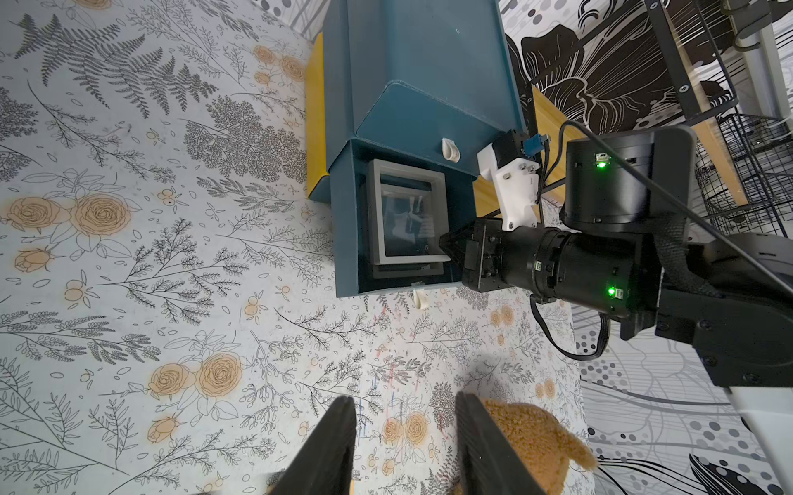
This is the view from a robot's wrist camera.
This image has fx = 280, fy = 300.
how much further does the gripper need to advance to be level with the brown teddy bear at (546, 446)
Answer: 15.3 cm.
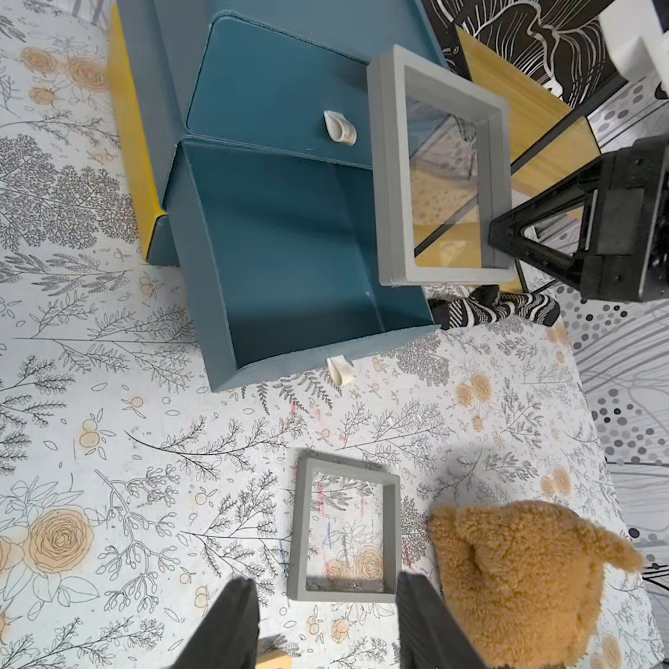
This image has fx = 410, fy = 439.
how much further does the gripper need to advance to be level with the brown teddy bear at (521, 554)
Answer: 19.0 cm.
